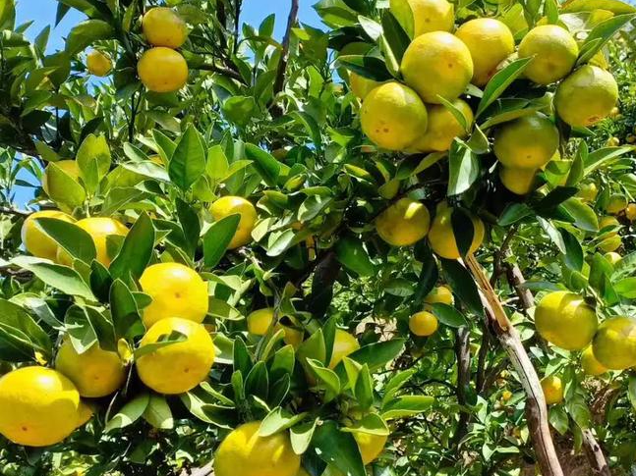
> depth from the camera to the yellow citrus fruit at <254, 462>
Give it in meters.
0.653 m.
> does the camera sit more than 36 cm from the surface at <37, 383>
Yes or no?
Yes.
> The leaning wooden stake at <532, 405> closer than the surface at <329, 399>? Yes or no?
No.
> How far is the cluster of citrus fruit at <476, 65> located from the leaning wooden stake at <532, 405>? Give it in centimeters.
35.2 cm.
